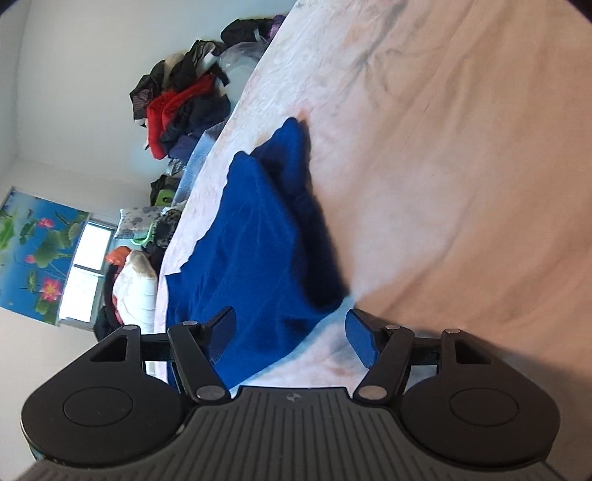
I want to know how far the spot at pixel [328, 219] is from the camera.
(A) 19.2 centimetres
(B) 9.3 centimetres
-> A
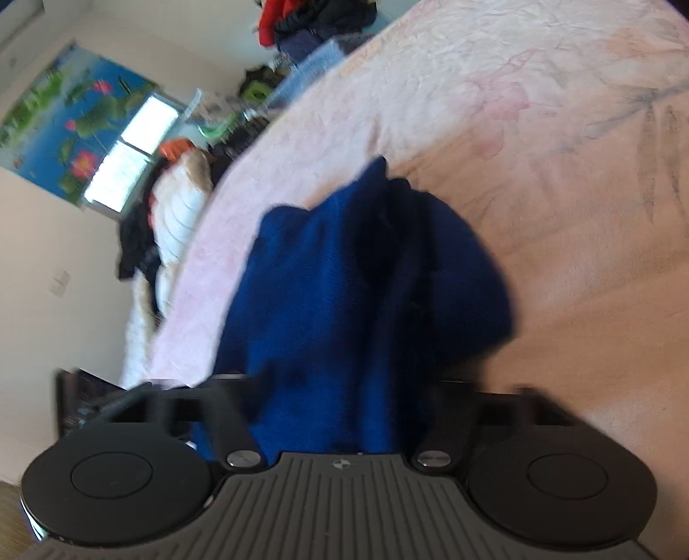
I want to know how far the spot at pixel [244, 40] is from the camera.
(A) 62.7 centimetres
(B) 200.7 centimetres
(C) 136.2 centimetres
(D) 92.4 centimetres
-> B
